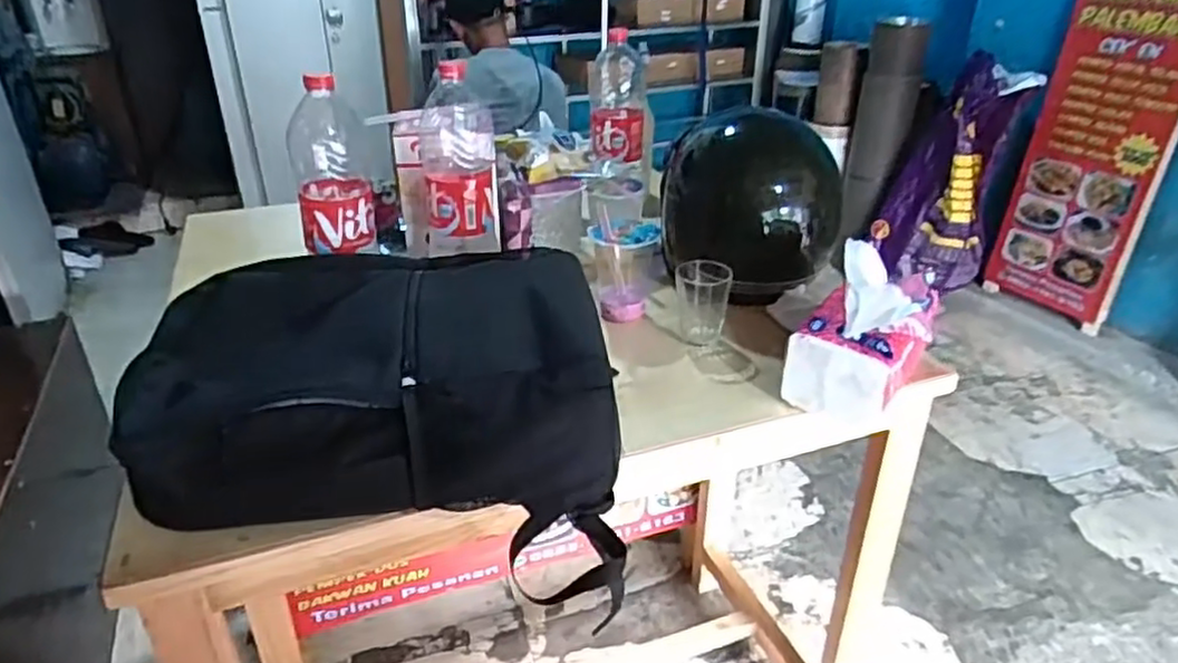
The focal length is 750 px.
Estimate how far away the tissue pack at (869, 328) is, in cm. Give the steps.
Edges: (877, 250), (785, 402)
Real size ≈ 19.1 cm
Size in pixels = √((877 − 785)² + (402 − 250)²) = 178 px
Distance from the camera = focal length × real size ÷ size in pixels = 750 × 19.1 ÷ 178 = 80.5 cm
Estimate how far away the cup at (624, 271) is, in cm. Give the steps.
Edges: (627, 223), (627, 322)
Real size ≈ 13.2 cm
Size in pixels = 322 − 223 = 99 px
Distance from the camera = focal length × real size ÷ size in pixels = 750 × 13.2 ÷ 99 = 100.0 cm
